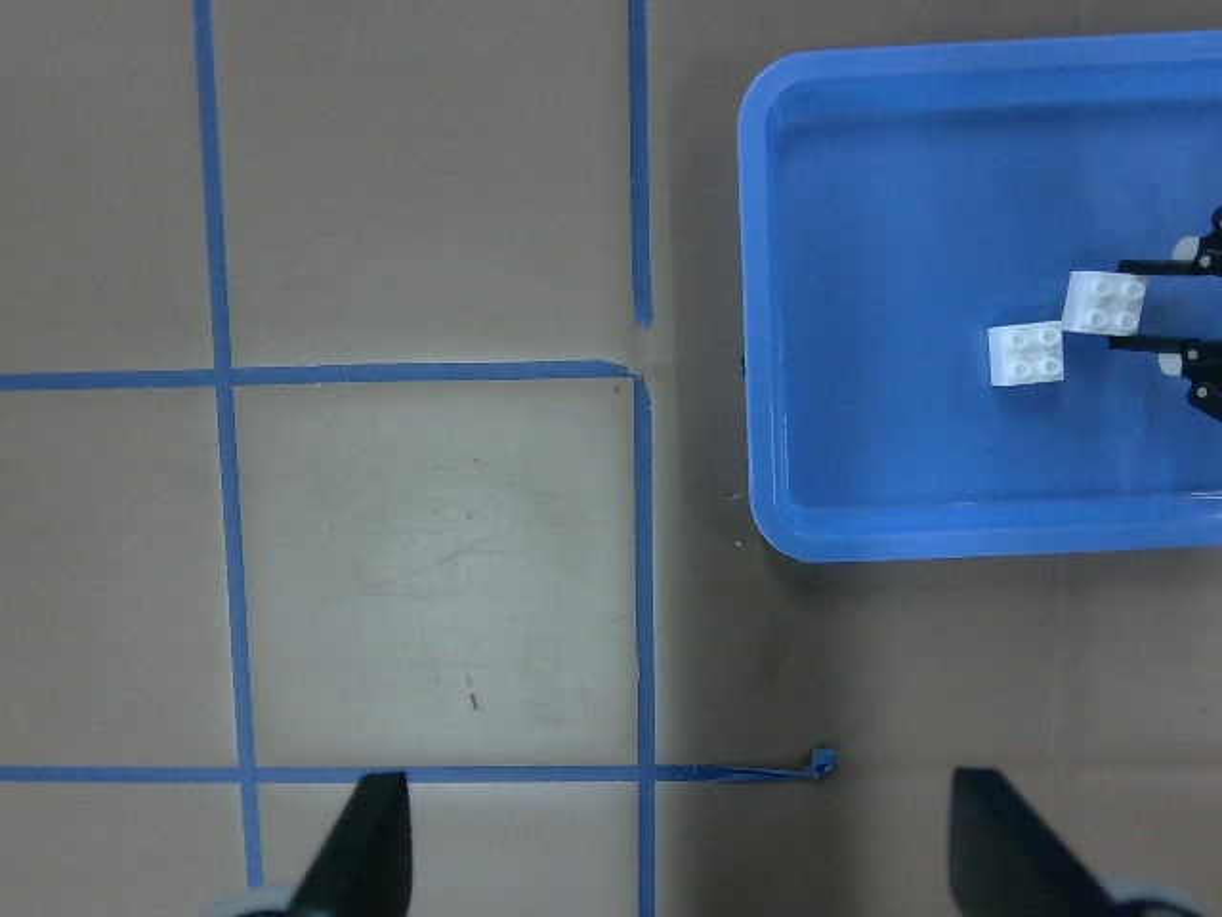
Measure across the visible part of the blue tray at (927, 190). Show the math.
True span ≈ 26.2 cm
Edges: (978, 44), (995, 552)
Span in the image = √((995 − 978)² + (552 − 44)²) = 508 px
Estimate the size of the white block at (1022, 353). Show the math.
True span ≈ 3.8 cm
Edges: (989, 357), (1063, 350)
Span in the image = √((1063 − 989)² + (357 − 350)²) = 74 px
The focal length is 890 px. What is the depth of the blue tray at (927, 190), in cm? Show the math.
Distance from the camera = focal length × true span / span in the image = 890 × 26.2 / 508 = 45.9 cm
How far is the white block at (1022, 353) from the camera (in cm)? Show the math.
Distance from the camera = focal length × true span / span in the image = 890 × 3.8 / 74 = 45.7 cm
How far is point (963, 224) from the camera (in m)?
0.486
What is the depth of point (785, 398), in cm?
49.9
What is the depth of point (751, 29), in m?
0.480
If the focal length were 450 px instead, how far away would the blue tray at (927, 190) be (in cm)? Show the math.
Distance from the camera = focal length × true span / span in the image = 450 × 26.2 / 508 = 23.2 cm
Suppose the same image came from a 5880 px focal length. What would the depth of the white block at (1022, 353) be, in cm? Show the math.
Distance from the camera = focal length × true span / span in the image = 5880 × 3.8 / 74 = 301.9 cm
